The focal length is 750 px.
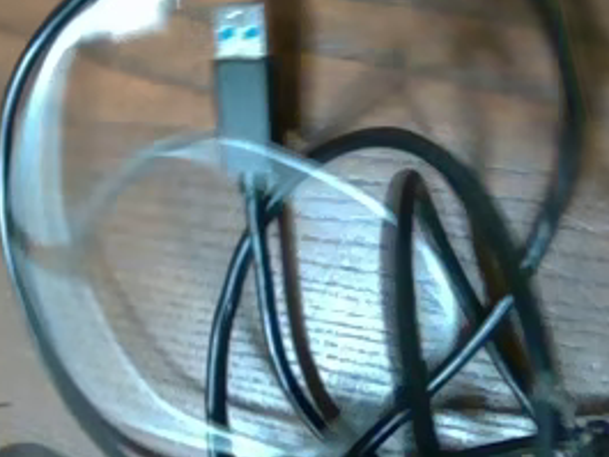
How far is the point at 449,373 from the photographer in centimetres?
18.6

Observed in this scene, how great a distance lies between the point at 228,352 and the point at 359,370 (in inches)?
1.52

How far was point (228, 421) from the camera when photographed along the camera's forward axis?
218 mm

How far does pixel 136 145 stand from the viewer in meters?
0.208

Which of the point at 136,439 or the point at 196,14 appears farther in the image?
the point at 136,439

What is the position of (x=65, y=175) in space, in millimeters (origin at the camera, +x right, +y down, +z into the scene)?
(-71, -16, 218)

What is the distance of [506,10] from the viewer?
0.168m

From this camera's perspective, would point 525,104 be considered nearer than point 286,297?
Yes

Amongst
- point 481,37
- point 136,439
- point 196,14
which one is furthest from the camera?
point 136,439

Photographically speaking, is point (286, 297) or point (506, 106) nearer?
point (506, 106)

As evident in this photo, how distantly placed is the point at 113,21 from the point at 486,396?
0.139 m

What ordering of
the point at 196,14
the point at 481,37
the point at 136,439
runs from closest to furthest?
1. the point at 481,37
2. the point at 196,14
3. the point at 136,439

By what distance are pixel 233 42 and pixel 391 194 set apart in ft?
0.175

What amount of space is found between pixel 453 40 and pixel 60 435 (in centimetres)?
17.5

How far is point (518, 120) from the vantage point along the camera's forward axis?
0.172 metres

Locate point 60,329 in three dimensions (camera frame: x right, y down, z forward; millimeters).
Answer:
(-78, 32, 232)

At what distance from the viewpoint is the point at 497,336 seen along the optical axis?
18.4cm

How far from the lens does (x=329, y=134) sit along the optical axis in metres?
0.188

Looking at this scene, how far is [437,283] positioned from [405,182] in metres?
0.026

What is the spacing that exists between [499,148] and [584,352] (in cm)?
5.2

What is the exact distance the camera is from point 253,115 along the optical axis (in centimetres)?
18.7

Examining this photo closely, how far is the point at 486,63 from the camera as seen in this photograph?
0.563 feet

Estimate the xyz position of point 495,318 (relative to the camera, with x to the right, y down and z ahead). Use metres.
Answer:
(0.045, 0.022, 0.182)
